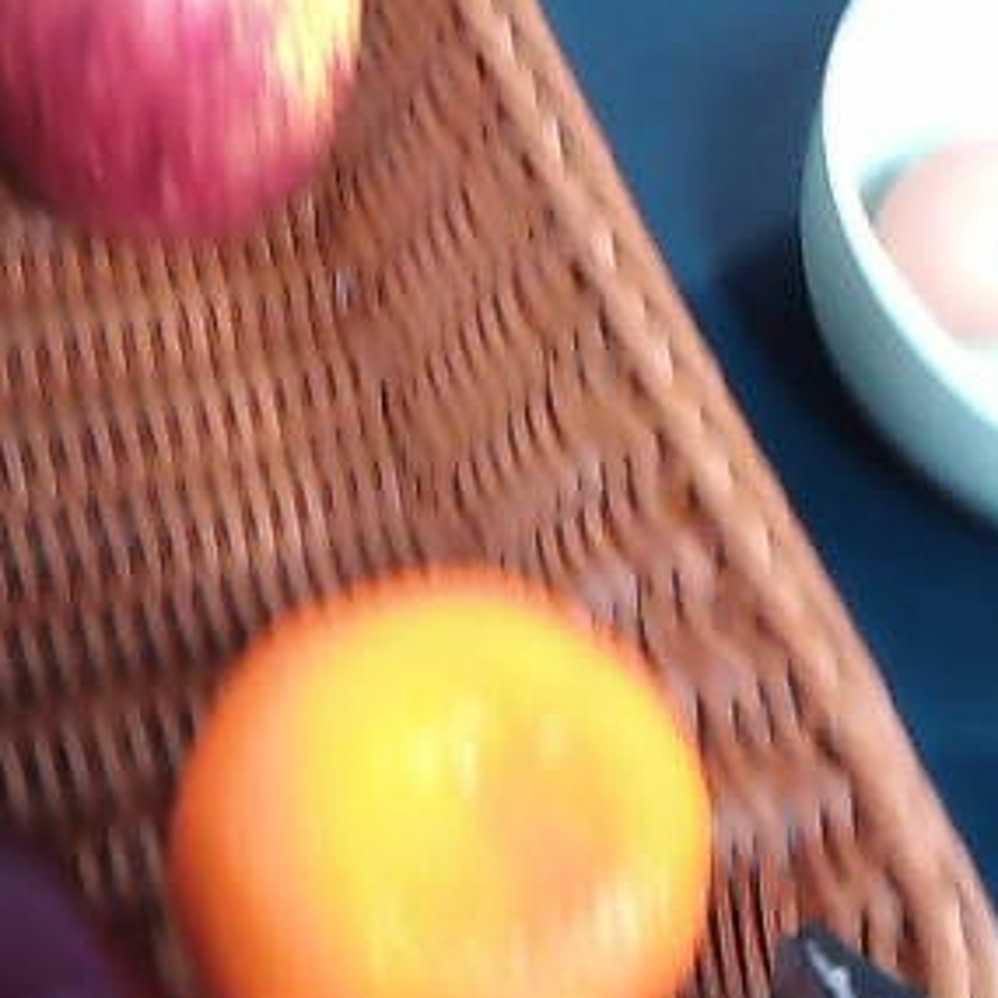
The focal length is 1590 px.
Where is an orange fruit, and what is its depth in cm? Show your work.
Location: (442, 821)
Opposite edges: (202, 736), (690, 958)
Apparent size = sqrt((690 - 202)^2 + (958 - 736)^2) = 536 px
Real size: about 7.3 cm
Depth = focal length * real size / apparent size = 1590 * 7.3 / 536 = 21.7 cm
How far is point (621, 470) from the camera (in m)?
0.256
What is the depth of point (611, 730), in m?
0.215
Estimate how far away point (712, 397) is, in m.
0.250
